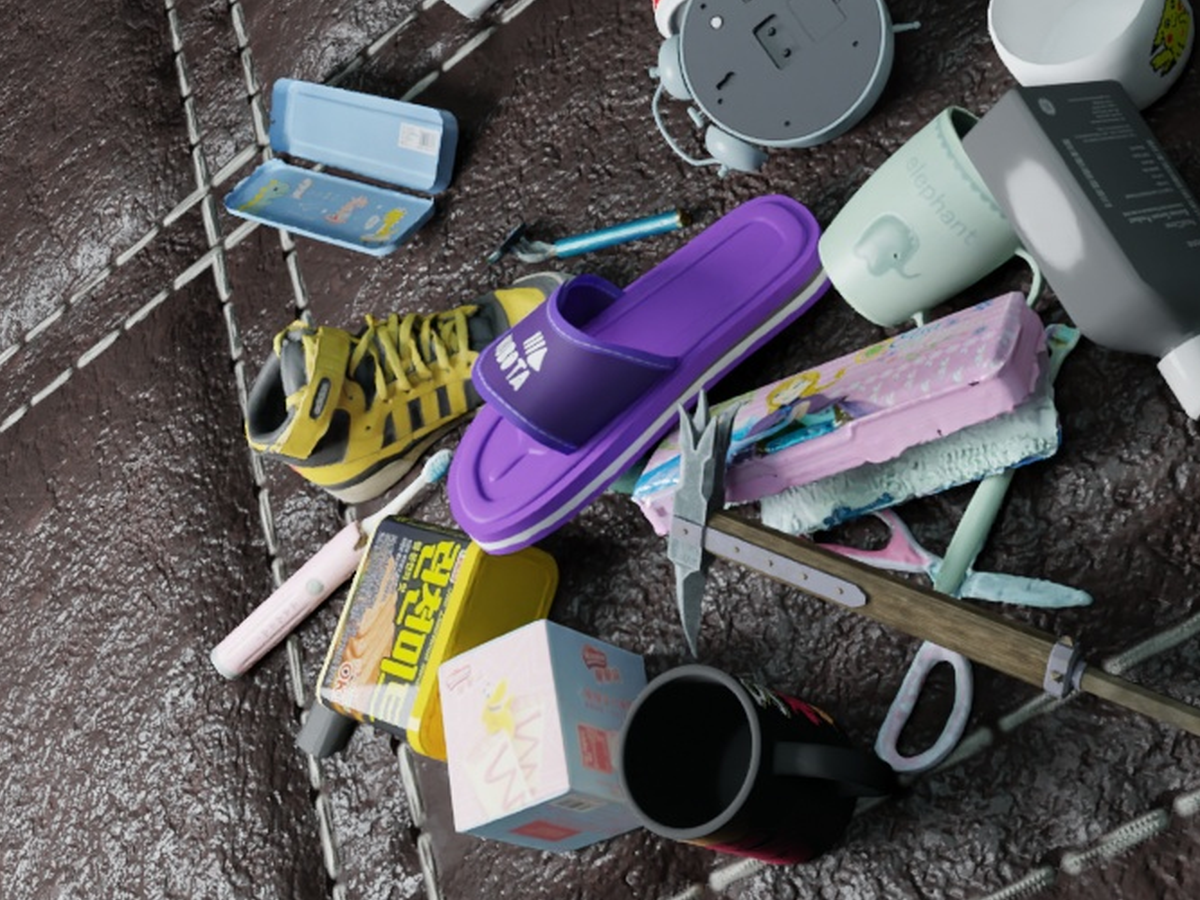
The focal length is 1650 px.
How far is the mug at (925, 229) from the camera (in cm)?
87.6
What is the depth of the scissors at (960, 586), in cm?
83.9
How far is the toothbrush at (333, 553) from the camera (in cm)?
108.7
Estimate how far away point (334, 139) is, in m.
1.208
